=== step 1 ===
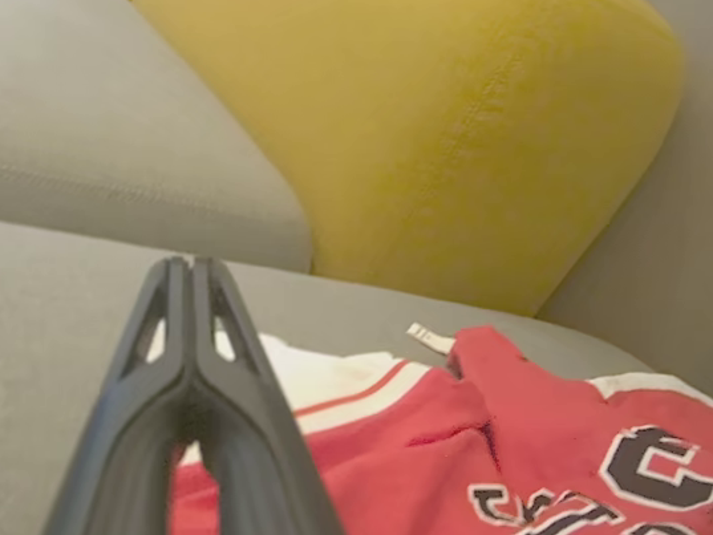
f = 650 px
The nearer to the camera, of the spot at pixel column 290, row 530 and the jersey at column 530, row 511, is the spot at pixel column 290, row 530.
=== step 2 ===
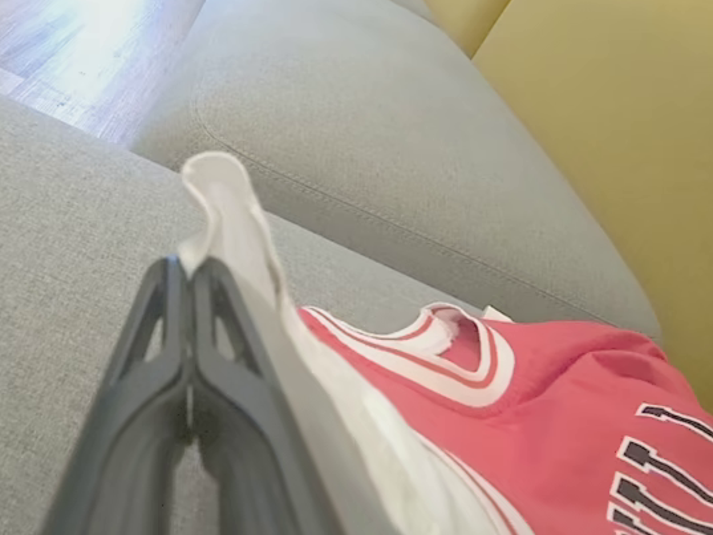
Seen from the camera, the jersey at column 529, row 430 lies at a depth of 296 mm.
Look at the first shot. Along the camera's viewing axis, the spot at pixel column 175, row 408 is 75 mm out.
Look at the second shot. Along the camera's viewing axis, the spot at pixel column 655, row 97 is 985 mm out.
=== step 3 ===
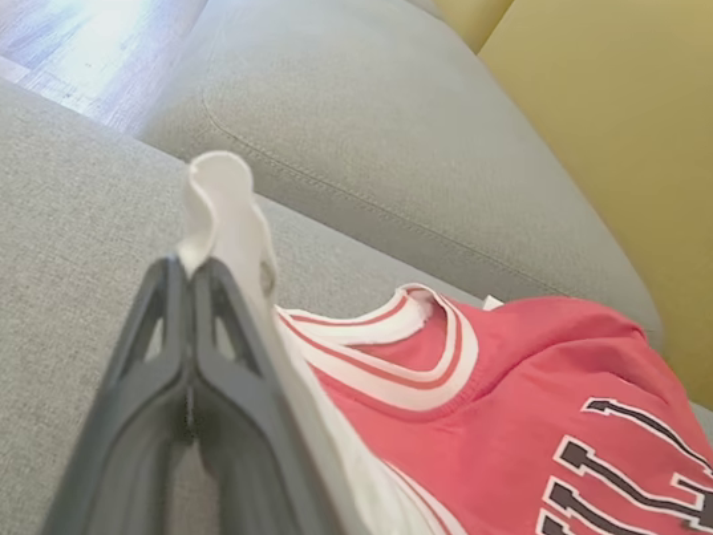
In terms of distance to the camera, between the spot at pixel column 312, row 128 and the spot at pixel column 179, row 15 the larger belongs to the spot at pixel column 179, row 15.
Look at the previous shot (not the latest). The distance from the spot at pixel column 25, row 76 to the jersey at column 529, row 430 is 1162 mm.
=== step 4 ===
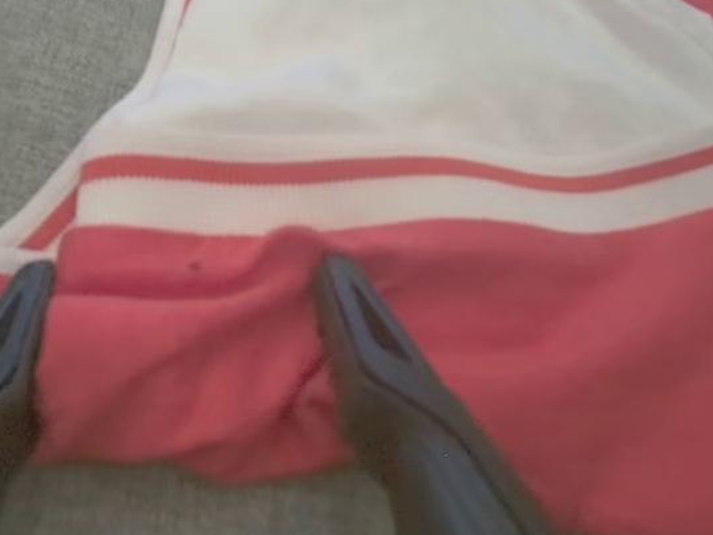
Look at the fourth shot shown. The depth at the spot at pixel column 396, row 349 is 91 mm.
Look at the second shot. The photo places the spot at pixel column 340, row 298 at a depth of 375 mm.
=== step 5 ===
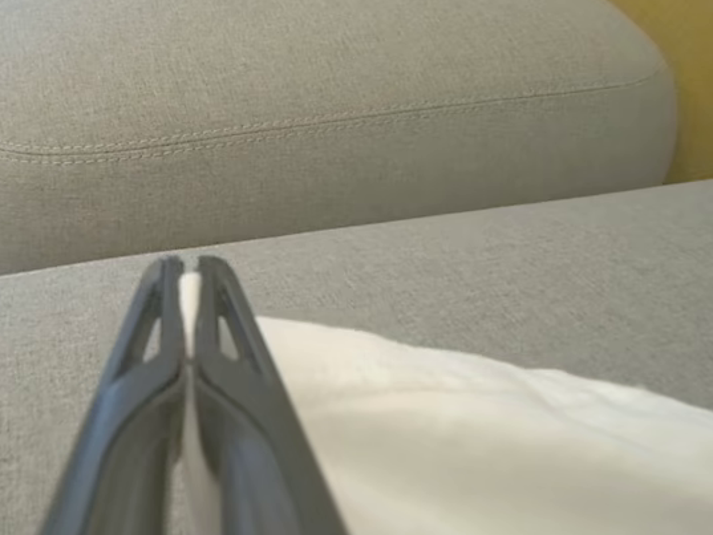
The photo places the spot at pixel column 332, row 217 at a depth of 421 mm.
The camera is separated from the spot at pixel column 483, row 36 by 475 mm.
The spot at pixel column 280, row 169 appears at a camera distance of 396 mm.
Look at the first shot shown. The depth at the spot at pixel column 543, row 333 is 684 mm.
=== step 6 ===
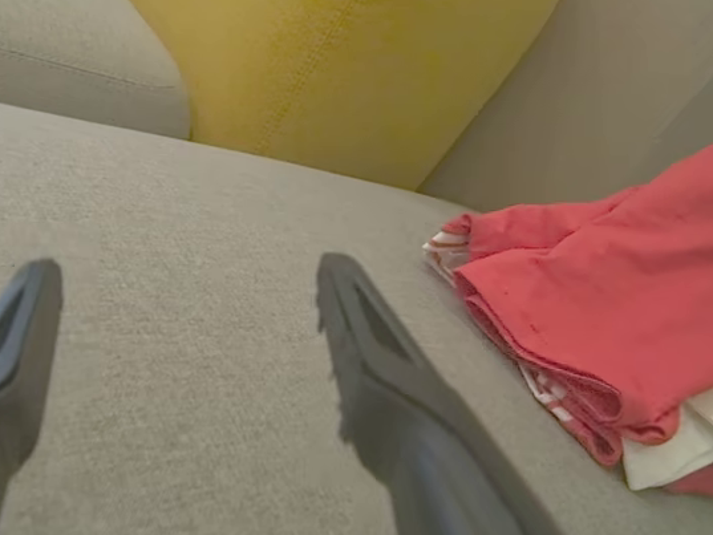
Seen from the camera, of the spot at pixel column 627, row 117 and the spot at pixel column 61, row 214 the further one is the spot at pixel column 627, row 117.
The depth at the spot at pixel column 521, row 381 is 369 mm.
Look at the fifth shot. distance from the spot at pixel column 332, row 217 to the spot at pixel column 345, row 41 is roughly 118 mm
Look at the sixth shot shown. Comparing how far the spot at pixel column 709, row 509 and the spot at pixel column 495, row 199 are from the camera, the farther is the spot at pixel column 495, row 199.
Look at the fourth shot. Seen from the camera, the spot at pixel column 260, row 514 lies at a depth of 94 mm.
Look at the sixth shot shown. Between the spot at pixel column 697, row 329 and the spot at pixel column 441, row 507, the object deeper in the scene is the spot at pixel column 697, row 329.
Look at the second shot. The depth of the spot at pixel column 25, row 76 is 1123 mm.
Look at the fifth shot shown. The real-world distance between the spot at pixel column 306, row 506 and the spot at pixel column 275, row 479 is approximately 5 mm.
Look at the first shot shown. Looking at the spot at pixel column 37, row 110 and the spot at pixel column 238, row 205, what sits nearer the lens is the spot at pixel column 37, row 110.
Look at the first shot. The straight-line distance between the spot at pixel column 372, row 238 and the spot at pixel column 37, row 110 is 377 mm.
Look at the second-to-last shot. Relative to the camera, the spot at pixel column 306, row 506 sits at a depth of 68 mm.
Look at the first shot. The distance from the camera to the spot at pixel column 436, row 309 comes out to 588 mm.
